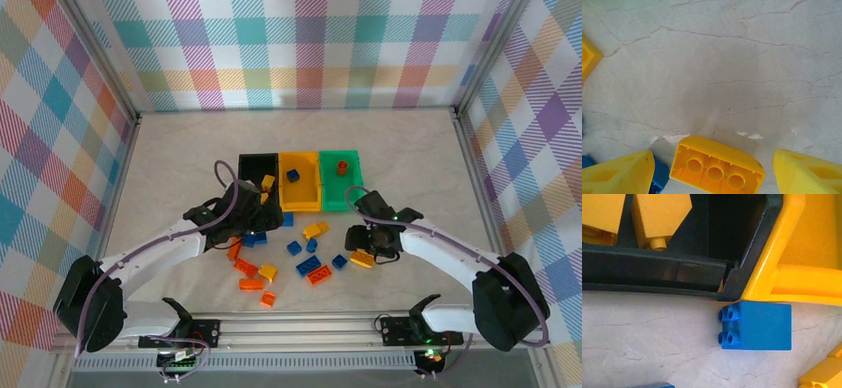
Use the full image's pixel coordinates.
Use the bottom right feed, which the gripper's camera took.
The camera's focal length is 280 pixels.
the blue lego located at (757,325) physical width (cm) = 3
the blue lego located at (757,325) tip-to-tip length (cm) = 5
